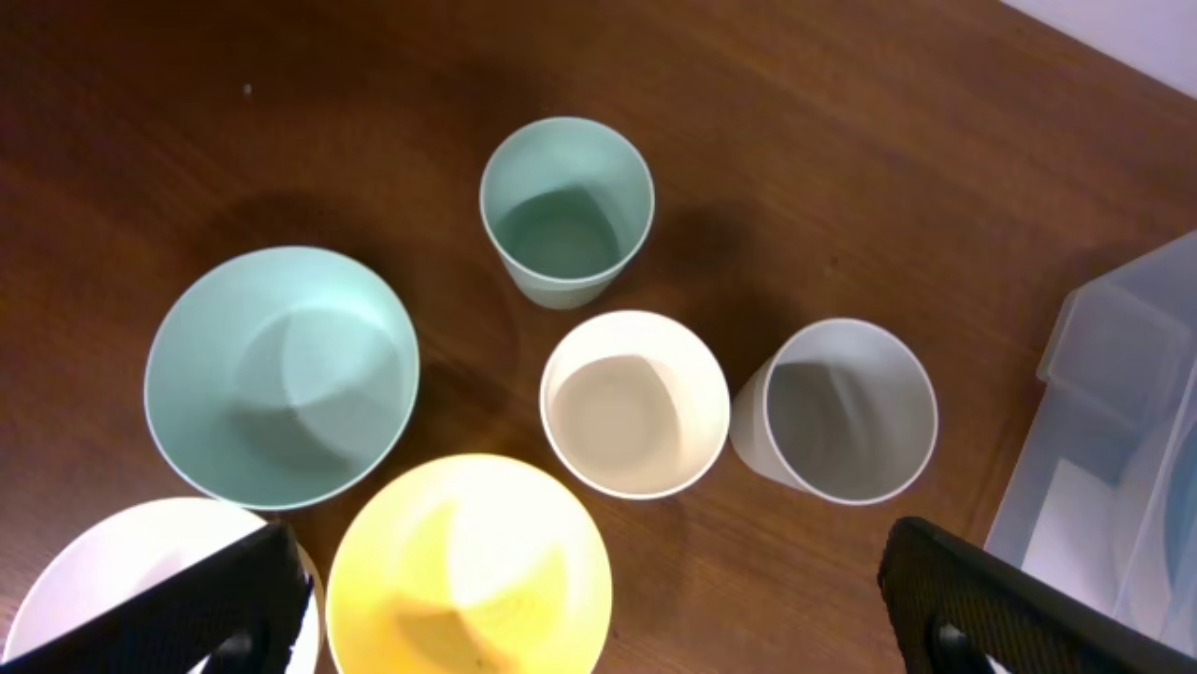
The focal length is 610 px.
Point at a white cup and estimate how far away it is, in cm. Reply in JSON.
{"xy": [633, 384], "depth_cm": 33.0}
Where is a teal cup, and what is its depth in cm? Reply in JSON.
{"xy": [285, 356], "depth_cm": 31.8}
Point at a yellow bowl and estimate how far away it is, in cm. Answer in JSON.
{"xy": [472, 570], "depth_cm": 30.3}
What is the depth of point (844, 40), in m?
0.401
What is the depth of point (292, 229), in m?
0.339
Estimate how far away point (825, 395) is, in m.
0.329
